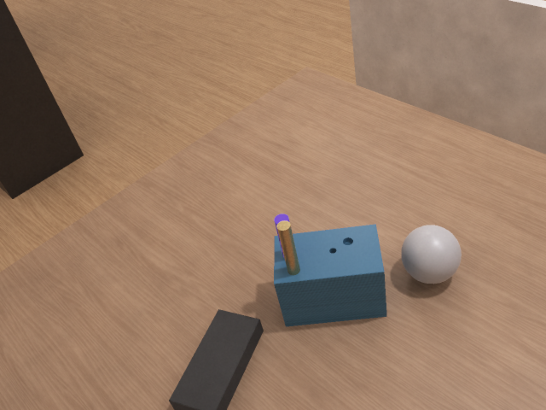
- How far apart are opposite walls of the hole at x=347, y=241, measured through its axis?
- About 0.01 m.
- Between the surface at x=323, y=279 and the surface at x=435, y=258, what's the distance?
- About 0.13 m.
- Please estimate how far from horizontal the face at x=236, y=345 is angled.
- About 0°.
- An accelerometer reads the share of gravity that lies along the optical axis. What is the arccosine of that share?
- About 48°.
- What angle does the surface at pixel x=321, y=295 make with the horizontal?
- About 90°.
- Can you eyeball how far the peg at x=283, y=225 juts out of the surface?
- About 0.07 m.
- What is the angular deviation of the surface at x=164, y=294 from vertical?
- About 90°.
